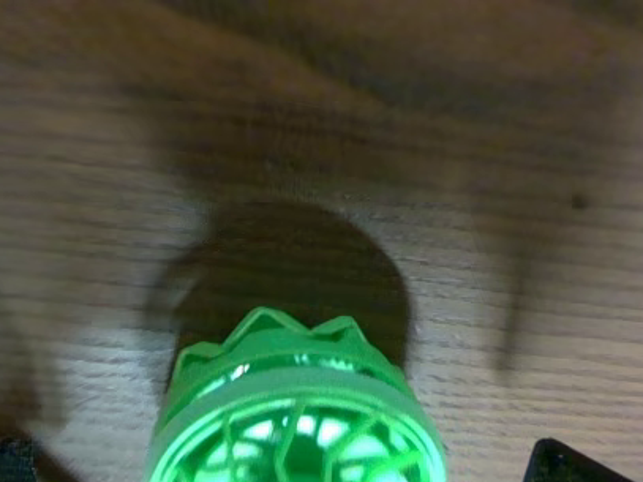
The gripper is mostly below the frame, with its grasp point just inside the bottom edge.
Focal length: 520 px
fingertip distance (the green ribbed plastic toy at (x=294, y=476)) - 17 mm
